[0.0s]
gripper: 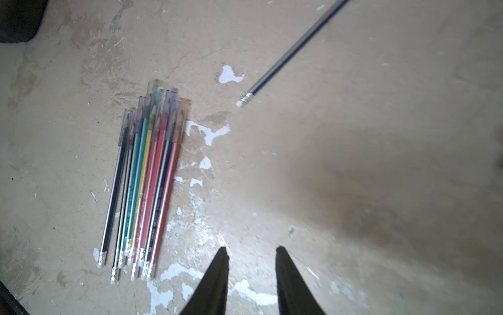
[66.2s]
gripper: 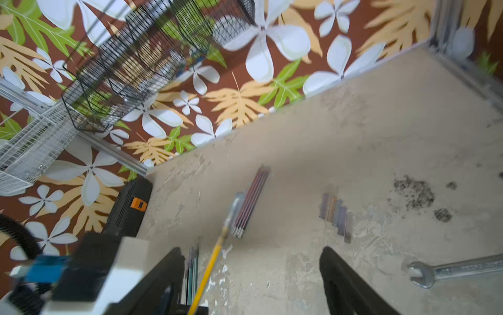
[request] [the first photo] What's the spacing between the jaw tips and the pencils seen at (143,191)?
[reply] 7.0 in
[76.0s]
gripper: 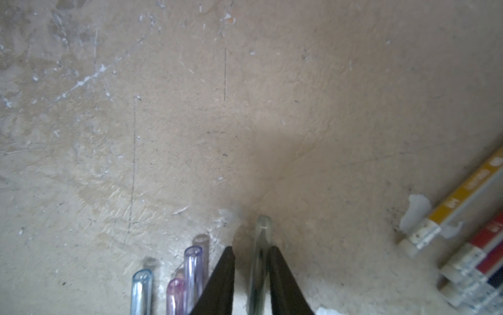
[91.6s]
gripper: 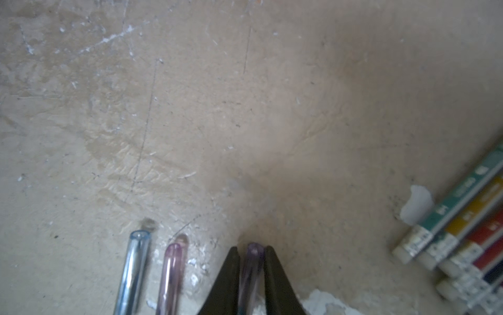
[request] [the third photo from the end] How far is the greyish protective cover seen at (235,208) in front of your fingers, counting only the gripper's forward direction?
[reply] 12.0 in
